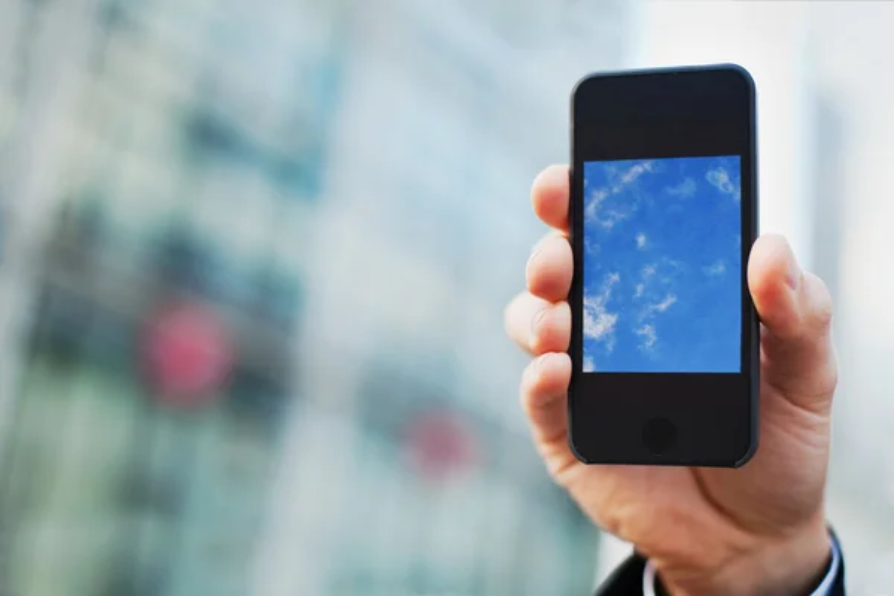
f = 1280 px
<question>How much distance separates the camera from the black smartphone seen at <663, 267> in metres? A rough figure will do. Just the number.</question>
<answer>0.39</answer>
<question>Measure how far point <590, 178> and the black smartphone seen at <663, 267> are from each other. Give it in metres. A rough figure will do. Just the number.</question>
<answer>0.04</answer>
<question>Depth reading at point <590, 178> in metres? A rough figure will do. Just the number.</question>
<answer>0.40</answer>
<question>Depth estimate for point <616, 242>, please. Give it in metres. A rough figure will do. Just the number.</question>
<answer>0.40</answer>
<question>Depth estimate for point <613, 319>, please. Give it in metres. A rough figure will do. Just the number.</question>
<answer>0.39</answer>
